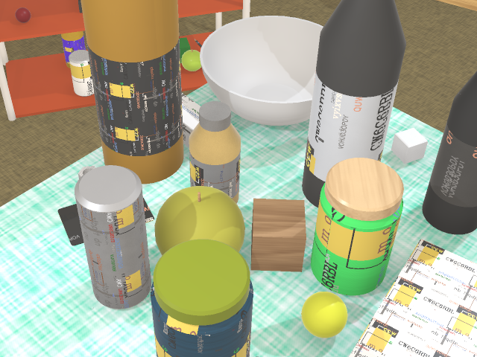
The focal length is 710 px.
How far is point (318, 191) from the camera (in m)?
0.719
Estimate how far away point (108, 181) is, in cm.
56.3
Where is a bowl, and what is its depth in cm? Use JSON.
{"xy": [264, 68], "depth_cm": 89.0}
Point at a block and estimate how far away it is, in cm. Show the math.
Position in the image: (409, 145)
Edge pixels: (397, 133), (421, 157)
Apparent span = sqrt((421 - 397)^2 + (157 - 133)^2) = 34 px
Real span ≈ 3.9 cm
Distance = focal length * real span / apparent span = 710 * 3.9 / 34 = 81.4 cm
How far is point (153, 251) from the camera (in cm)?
68.6
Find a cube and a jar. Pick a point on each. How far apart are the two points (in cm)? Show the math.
Cube: pixel (278, 235), depth ≈ 64.0 cm
Jar: pixel (356, 225), depth ≈ 58.4 cm
Gap in the image plane ≈ 6.3 cm
Depth gap = 64.0 - 58.4 = 5.6 cm
Total distance = sqrt(gap in the image plane^2 + depth gap^2) = sqrt(6.3^2 + 5.6^2) = 8.4 cm
